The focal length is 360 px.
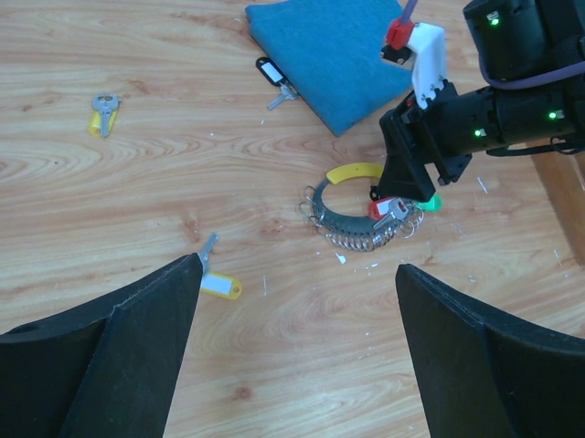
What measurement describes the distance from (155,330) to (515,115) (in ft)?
1.017

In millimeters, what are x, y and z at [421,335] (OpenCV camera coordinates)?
(40, 37, 116)

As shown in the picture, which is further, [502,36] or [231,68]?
[231,68]

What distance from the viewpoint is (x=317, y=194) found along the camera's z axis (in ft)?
1.392

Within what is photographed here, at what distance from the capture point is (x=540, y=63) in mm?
262

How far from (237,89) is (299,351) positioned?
319 millimetres

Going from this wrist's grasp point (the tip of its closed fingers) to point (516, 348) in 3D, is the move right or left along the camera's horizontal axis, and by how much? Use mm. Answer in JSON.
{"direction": "right", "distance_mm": 42}

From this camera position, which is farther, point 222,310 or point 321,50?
point 321,50

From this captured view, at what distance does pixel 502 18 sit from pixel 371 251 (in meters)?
0.256

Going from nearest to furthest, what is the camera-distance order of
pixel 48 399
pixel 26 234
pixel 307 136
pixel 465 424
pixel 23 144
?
pixel 48 399 → pixel 465 424 → pixel 26 234 → pixel 23 144 → pixel 307 136

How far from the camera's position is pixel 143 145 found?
1.275ft

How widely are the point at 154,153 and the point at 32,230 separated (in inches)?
5.37

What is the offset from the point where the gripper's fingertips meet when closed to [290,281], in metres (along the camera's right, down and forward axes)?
(-0.008, 0.045, 0.236)

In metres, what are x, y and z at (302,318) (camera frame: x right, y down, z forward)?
(0.004, 0.101, 0.376)

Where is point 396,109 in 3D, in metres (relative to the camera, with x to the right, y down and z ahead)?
(0.092, -0.106, 0.334)

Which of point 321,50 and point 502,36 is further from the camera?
point 321,50

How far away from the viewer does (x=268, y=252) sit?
389mm

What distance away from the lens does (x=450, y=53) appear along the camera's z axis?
1.910 feet

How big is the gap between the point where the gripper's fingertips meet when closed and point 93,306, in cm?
7.8

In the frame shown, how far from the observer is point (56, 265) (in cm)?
32.8

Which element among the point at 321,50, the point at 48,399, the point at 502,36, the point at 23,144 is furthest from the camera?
the point at 321,50

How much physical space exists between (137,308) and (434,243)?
42.0cm

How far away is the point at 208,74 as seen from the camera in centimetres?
44.1

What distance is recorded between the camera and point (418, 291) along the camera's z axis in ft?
0.397

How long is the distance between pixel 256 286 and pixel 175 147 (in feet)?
0.591

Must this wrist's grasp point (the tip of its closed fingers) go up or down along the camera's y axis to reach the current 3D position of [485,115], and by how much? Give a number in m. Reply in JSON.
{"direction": "up", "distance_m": 0.111}

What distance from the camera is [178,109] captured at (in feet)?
1.358
